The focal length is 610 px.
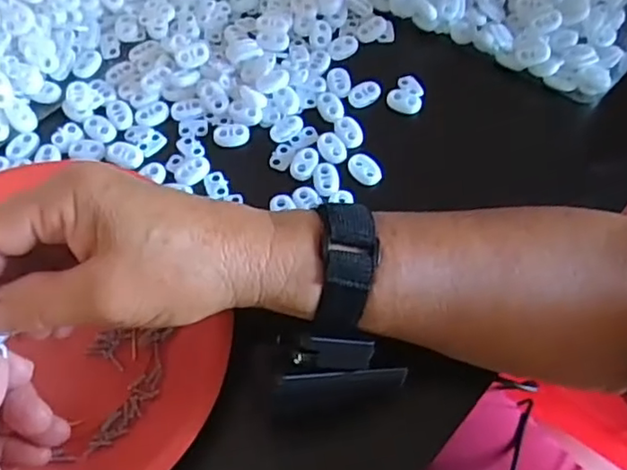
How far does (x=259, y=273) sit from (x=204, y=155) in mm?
152

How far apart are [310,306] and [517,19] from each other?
0.917 feet

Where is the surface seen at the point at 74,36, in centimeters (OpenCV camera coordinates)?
(-16.0, -13.3, 40.8)

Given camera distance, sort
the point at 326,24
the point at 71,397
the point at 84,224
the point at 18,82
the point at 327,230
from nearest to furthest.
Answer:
1. the point at 84,224
2. the point at 327,230
3. the point at 71,397
4. the point at 18,82
5. the point at 326,24

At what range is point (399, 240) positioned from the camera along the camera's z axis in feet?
0.893

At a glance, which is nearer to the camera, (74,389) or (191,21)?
(74,389)

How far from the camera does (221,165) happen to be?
1.250 feet

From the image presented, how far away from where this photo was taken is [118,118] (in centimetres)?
39.3

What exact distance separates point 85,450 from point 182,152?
0.181 metres

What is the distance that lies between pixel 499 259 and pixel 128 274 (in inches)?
6.26

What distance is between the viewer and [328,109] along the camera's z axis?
0.397 meters

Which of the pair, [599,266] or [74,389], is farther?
[74,389]

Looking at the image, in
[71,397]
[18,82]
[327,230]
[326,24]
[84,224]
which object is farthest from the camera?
[326,24]

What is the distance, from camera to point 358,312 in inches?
10.66

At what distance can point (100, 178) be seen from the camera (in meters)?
0.243

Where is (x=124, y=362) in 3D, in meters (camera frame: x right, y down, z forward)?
(-0.102, 0.069, 0.328)

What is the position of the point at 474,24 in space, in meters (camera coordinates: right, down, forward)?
(0.112, -0.146, 0.423)

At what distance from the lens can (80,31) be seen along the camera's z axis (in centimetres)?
41.0

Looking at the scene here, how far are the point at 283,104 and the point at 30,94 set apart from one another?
0.161 meters

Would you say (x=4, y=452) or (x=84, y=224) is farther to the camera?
(x=4, y=452)

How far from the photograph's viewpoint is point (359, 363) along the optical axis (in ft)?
0.913

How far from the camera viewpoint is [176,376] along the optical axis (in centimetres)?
32.0

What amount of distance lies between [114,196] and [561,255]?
0.639ft
